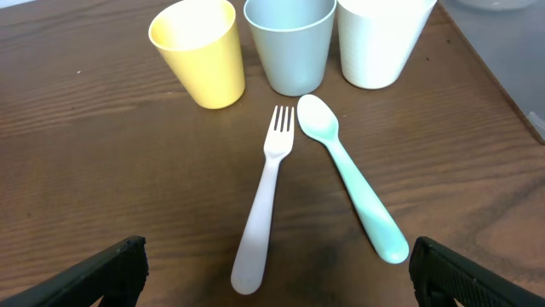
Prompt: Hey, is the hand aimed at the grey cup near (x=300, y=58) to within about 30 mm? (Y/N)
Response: N

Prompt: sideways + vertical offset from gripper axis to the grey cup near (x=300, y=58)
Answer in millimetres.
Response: In gripper coordinates, pointing the fingers straight at the grey cup near (x=300, y=58) calls for a shift of 22 mm to the right and 41 mm up.

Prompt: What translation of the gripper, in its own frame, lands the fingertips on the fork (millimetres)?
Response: Should be 18 mm to the left, 85 mm down and 69 mm forward.

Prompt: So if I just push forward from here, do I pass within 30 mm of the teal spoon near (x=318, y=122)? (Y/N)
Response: N

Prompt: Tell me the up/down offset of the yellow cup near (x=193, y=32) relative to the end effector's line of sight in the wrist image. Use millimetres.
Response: The yellow cup near (x=193, y=32) is 60 mm up.

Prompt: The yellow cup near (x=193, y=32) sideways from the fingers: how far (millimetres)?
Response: Just about 79 mm to the left.

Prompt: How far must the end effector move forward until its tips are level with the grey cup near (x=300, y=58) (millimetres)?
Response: Estimated 178 mm.

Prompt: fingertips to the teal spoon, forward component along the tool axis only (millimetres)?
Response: Looks like 169 mm.

